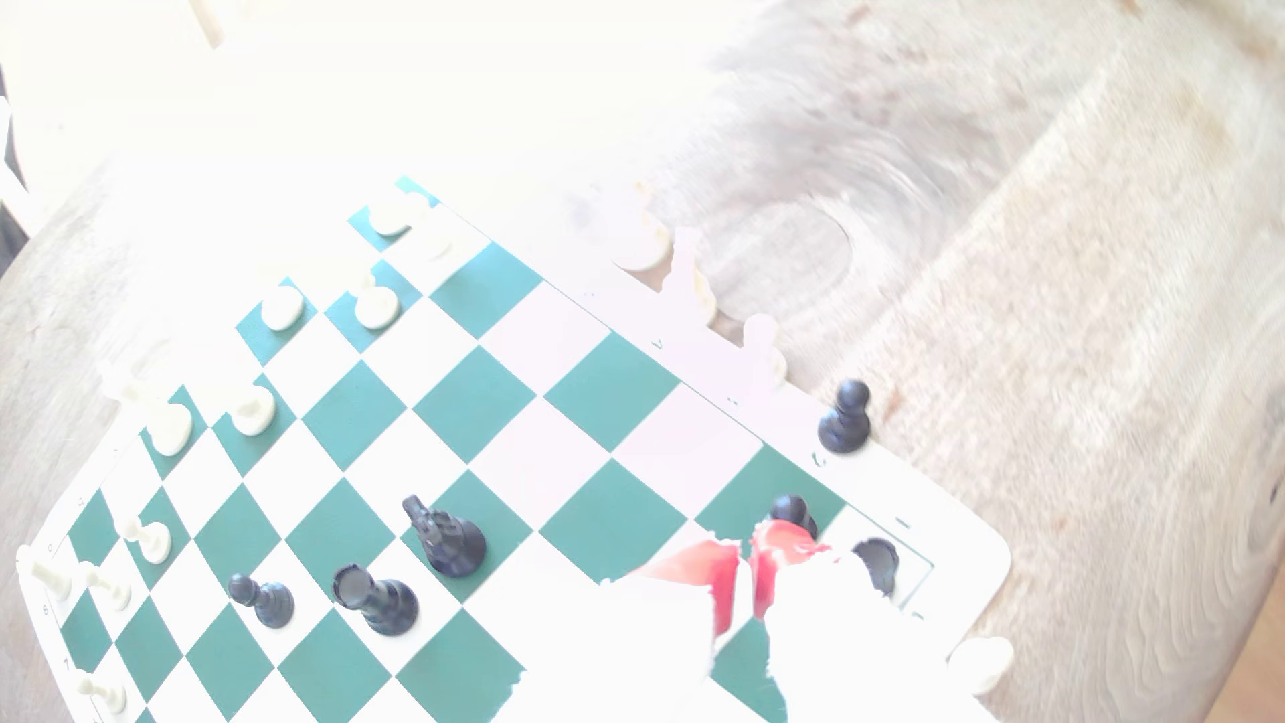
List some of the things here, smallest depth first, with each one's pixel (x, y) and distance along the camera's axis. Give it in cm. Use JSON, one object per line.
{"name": "white chess piece", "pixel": [976, 665], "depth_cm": 22.8}
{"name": "green and white chessboard", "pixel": [423, 509], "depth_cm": 23.4}
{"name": "white chess piece", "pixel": [118, 594], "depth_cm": 26.7}
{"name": "white chess piece", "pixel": [154, 538], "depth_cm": 27.3}
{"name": "white chess piece", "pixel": [767, 365], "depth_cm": 27.5}
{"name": "white chess piece", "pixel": [252, 408], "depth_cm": 29.2}
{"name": "white chess piece", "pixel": [168, 426], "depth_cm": 29.5}
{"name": "white chess piece", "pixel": [687, 292], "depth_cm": 29.9}
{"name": "white chess pawn", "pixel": [377, 306], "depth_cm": 31.1}
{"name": "white chess piece", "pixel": [638, 242], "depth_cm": 31.4}
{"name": "white chess piece", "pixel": [282, 306], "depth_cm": 31.5}
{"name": "white chess piece", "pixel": [394, 211], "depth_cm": 33.1}

